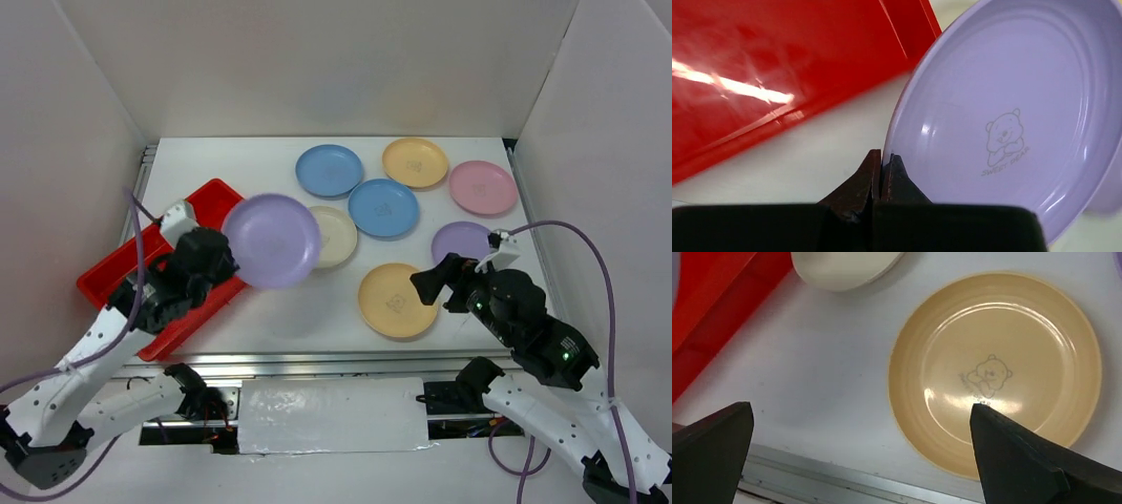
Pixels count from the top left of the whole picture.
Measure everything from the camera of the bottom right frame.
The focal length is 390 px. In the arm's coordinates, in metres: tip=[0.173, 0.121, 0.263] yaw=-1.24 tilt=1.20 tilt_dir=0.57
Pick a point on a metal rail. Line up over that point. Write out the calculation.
Metal rail: pixel (875, 498)
Where the gripper would land: (1010, 444)
Gap right in the picture ≈ -0.148 m
Gap up in the picture ≈ -0.054 m
Picture right, in the arm's axes = (cos(yaw), sin(yaw)) = (cos(-1.24), sin(-1.24)) = (0.325, -0.946)
Picture up, in the arm's axes = (-sin(yaw), cos(yaw)) = (0.946, 0.325)
Move = gap right * picture right + gap up * picture up = -0.148 * (0.325, -0.946) + (-0.054) * (0.946, 0.325) = (-0.099, 0.122) m
Target = tip + move = (0.173, 0.121) + (-0.099, 0.122) = (0.074, 0.243) m
Distance to move = sqrt((-0.099)^2 + 0.122^2) = 0.157 m
Lined up before moving (within 0.02 m)? 0.157 >= 0.02, so no
